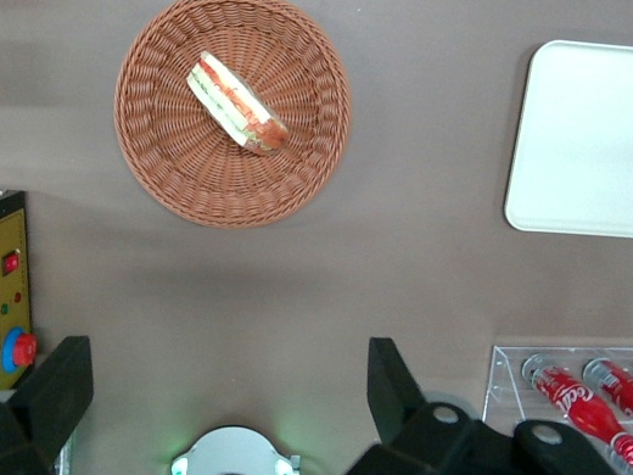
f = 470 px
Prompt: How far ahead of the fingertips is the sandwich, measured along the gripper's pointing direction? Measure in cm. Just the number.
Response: 39.0

